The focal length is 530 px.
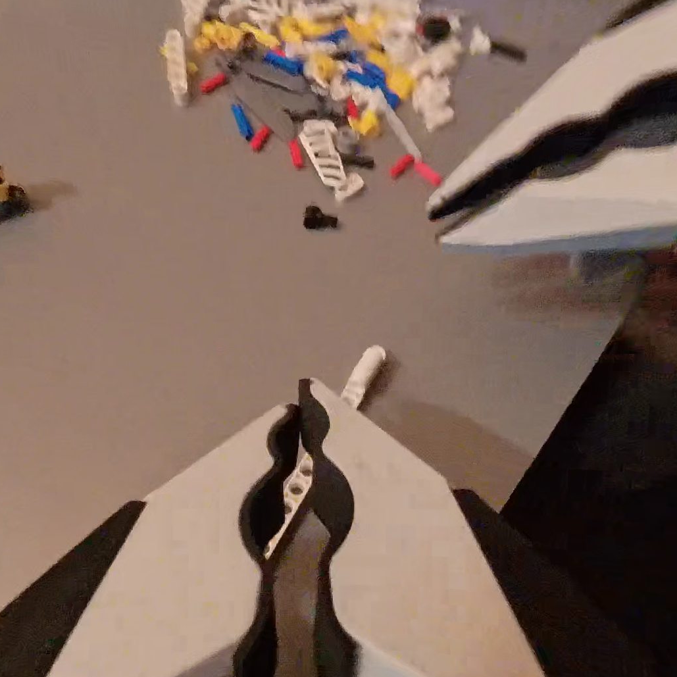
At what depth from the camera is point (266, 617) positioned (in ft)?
0.220

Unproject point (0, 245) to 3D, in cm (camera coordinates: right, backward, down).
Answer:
(-14.6, -23.0, -3.8)

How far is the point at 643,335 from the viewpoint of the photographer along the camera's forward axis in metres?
0.281

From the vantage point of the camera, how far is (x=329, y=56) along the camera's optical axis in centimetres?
31.5

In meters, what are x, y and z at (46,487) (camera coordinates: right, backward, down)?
(-0.105, -0.174, 0.053)

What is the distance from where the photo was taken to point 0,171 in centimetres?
23.1

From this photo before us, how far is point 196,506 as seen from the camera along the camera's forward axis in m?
0.087

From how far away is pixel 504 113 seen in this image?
31.9 centimetres

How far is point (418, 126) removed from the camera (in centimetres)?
30.6

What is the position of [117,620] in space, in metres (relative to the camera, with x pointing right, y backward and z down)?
(-0.031, -0.064, 0.038)

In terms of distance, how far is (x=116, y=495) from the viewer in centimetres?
17.6

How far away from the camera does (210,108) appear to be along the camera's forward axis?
0.294 m
